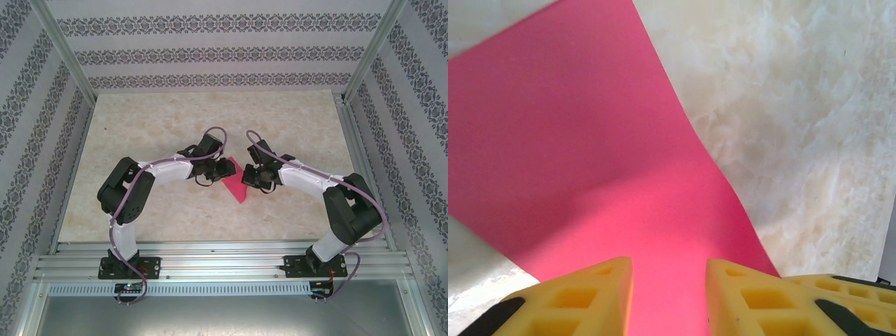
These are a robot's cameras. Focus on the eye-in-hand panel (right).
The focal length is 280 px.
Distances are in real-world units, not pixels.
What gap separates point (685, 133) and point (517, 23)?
8.1cm

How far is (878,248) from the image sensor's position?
43.0 centimetres

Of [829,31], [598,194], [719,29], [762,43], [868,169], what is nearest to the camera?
[598,194]

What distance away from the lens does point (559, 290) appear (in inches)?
2.71

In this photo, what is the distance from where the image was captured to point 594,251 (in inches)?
4.67

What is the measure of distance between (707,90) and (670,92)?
2.5 centimetres

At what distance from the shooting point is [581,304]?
72 millimetres

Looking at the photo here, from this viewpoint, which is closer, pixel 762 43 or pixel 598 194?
pixel 598 194

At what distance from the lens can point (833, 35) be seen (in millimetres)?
211

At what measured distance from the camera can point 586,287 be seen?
70 mm

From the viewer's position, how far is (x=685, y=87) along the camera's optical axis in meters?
0.133

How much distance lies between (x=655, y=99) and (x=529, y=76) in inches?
2.04

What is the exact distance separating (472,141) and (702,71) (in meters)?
0.102

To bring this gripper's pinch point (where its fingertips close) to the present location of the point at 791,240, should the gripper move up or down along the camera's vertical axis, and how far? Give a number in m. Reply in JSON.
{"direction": "down", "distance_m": 0.025}

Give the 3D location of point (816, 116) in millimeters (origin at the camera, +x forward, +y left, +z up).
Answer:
(219, -119, 43)

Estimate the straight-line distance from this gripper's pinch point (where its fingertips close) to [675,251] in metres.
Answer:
0.057

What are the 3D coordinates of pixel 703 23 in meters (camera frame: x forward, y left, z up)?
(0.132, -0.017, 0.070)

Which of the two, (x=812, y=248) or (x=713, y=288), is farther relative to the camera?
(x=812, y=248)

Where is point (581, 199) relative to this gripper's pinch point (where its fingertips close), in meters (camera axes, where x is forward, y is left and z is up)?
(0.017, 0.035, 0.023)

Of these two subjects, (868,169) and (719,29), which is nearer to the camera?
(719,29)

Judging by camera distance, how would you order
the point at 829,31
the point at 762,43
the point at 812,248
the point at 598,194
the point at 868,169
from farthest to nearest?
the point at 868,169 > the point at 812,248 > the point at 829,31 > the point at 762,43 > the point at 598,194

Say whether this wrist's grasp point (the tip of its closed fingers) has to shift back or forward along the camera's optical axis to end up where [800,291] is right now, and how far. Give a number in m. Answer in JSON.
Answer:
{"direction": "back", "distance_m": 0.026}

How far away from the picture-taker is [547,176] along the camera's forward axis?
0.101 meters

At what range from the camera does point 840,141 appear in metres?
0.258

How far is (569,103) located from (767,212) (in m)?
0.158

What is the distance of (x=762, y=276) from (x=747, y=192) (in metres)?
0.109

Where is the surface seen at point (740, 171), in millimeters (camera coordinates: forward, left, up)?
(172, -45, -1)
